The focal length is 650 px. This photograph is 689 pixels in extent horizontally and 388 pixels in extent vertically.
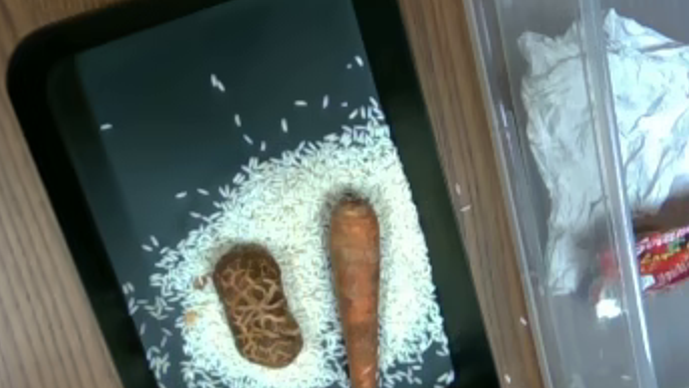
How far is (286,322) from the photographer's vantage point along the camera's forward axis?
1.135 ft

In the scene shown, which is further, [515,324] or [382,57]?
[515,324]

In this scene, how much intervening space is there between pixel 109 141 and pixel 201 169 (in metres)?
0.051

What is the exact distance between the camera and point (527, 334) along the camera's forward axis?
1.321ft

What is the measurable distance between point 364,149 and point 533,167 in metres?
0.092

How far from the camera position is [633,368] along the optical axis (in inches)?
12.11

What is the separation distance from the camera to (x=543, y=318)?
1.318 feet

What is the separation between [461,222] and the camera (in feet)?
1.260

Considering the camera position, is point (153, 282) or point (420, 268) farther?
point (420, 268)

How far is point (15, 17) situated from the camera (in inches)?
12.40

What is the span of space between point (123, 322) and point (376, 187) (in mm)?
157

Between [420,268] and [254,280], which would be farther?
[420,268]

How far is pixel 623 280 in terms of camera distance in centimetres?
29.8

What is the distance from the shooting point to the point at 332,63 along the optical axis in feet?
1.158

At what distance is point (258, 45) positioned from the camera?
34.3cm

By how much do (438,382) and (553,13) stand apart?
209 millimetres

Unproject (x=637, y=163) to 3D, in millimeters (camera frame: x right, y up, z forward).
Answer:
(150, 15, 370)

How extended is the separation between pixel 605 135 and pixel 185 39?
200 millimetres

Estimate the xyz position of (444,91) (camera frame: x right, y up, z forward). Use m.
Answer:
(0.052, 0.055, 0.372)

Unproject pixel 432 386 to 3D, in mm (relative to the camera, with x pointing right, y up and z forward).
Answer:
(51, -114, 391)

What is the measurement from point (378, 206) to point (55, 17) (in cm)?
19.7
